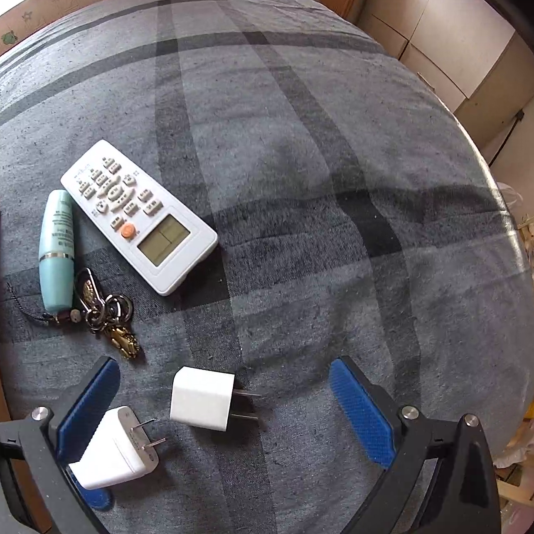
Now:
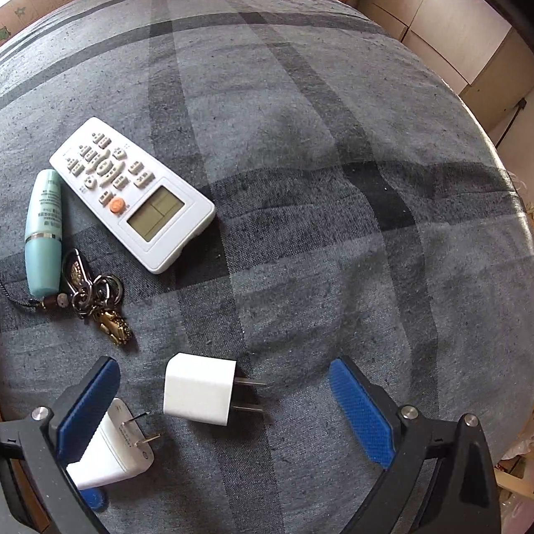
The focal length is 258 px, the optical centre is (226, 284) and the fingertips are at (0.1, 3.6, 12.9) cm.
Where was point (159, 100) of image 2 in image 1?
[166, 125]
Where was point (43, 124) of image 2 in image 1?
[52, 141]
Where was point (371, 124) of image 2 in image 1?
[365, 152]
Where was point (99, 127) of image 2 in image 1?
[109, 152]
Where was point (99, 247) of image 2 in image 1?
[110, 268]
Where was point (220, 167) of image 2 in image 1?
[222, 197]
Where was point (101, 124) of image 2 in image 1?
[110, 148]
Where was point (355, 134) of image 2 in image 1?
[349, 163]
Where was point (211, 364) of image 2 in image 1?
[212, 376]
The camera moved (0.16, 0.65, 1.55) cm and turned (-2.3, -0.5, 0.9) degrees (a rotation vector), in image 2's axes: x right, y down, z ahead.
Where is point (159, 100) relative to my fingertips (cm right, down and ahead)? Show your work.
Match in image 1: (166, 125)
Lens distortion: too large to triangulate
Estimated depth ≈ 15.4 cm
Right of the camera ≈ -5.1 cm
Down from the camera ≈ -14.0 cm
From the fingertips = (right, down, depth) - fingertips = (-5.1, -14.0, 15.4) - (0.1, 3.6, 12.9) = (-5.2, -17.6, 2.5) cm
Between the fingers? no
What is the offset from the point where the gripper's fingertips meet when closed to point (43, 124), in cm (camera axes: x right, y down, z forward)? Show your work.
Match in image 1: (52, 141)
Lens distortion: too large to triangulate
Estimated depth ≈ 15.9 cm
Right of the camera ≈ -17.2 cm
Down from the camera ≈ -15.1 cm
From the fingertips = (right, down, depth) - fingertips = (-17.2, -15.1, 15.9) - (0.1, 3.6, 12.9) = (-17.3, -18.7, 3.0) cm
Between the fingers? no
